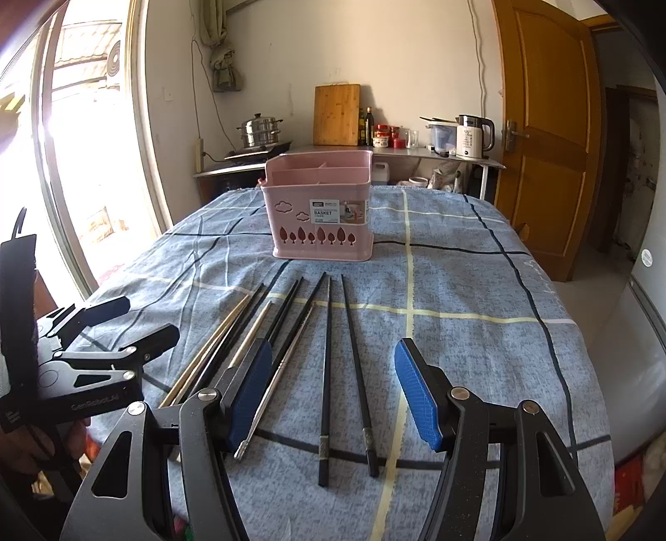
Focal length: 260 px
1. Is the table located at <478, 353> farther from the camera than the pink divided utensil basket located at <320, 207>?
No.
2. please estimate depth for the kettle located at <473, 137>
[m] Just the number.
0.975
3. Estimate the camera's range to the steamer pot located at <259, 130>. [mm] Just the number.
1345
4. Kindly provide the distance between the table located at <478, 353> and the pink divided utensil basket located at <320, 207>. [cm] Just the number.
25.2
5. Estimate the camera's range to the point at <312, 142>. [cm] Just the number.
162.2
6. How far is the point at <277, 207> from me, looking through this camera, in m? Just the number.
0.335
